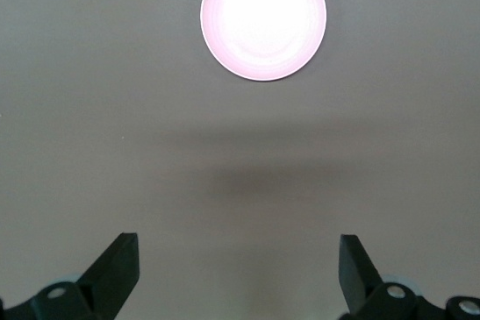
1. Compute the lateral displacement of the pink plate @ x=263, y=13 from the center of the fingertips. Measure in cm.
1.3 centimeters to the right
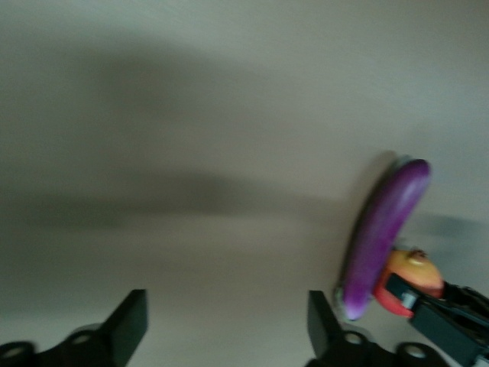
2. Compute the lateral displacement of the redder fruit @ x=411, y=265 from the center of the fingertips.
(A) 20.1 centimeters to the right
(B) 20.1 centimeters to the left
A
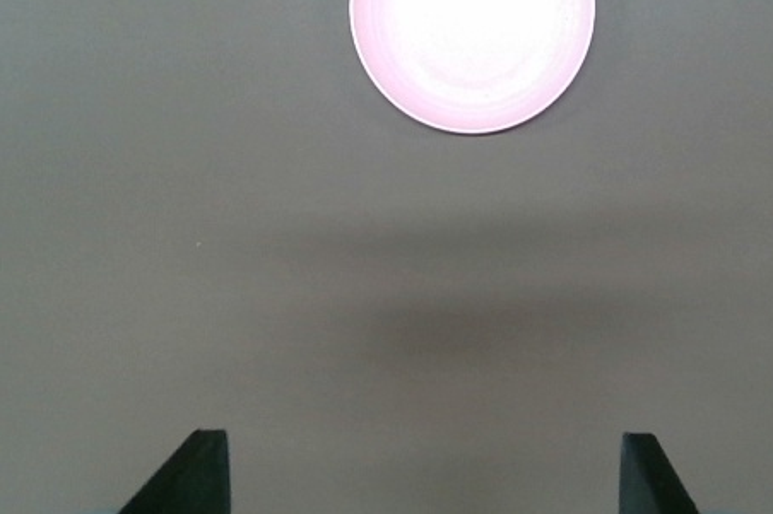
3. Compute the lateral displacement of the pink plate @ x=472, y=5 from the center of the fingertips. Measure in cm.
1.3 centimeters to the right
